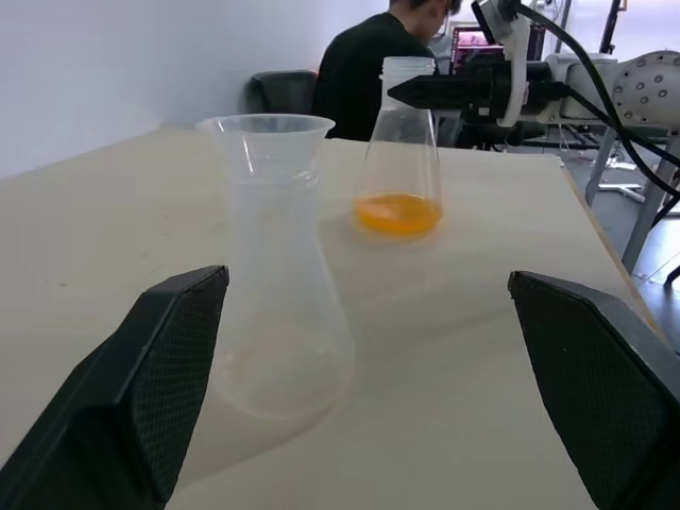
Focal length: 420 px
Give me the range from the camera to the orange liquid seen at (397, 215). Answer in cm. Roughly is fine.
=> 39
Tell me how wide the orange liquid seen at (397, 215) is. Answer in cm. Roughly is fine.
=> 4
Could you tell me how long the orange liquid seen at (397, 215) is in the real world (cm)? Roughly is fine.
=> 8
